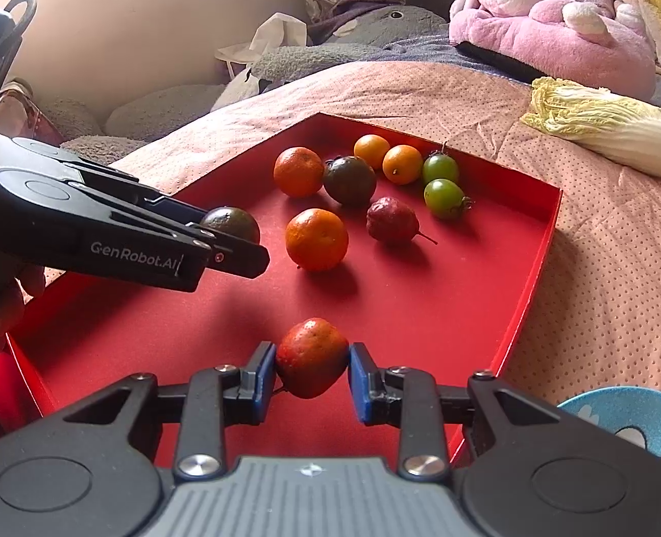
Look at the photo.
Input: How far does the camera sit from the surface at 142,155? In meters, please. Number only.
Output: 0.412
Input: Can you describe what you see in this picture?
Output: Two grippers are over a red tray of small round fruits in red, orange, green and dark colours, with a pale leafy vegetable and a pink plush toy nearby.
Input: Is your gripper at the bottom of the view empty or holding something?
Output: Holding something
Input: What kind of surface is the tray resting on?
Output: A pale pink dotted fabric
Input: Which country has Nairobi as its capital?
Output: Kenya
